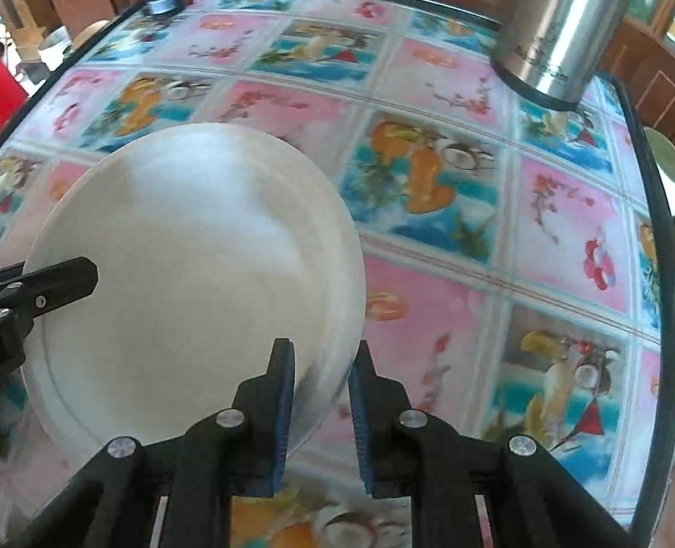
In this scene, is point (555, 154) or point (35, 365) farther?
point (555, 154)

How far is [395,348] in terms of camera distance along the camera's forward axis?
22.3cm

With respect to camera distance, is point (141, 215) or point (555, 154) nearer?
point (141, 215)

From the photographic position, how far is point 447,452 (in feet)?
0.225

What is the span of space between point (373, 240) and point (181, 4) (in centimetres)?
48.3

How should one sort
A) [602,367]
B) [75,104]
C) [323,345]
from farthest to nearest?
[75,104] > [602,367] > [323,345]

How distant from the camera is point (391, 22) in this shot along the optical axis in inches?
14.94

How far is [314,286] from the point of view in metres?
0.140

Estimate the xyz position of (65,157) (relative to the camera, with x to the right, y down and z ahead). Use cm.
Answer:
(-28.2, -11.9, 28.3)

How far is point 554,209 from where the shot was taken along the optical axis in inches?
10.67

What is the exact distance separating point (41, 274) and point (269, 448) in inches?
4.78

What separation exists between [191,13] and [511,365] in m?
0.582

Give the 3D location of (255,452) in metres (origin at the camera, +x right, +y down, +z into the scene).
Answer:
(-0.018, 0.040, 0.073)

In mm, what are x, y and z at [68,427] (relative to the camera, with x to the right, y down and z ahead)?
(-107, 64, 106)

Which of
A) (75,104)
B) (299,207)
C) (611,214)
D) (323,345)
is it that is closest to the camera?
(323,345)

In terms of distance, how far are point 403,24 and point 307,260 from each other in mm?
405

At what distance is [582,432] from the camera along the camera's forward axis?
0.197m

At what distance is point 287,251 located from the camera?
5.98 inches

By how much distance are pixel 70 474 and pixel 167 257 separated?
0.602 ft

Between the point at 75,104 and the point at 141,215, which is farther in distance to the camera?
the point at 75,104

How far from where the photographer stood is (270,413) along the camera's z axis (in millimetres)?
84

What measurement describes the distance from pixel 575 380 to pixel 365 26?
43.8 centimetres

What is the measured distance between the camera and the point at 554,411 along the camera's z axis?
0.672 feet
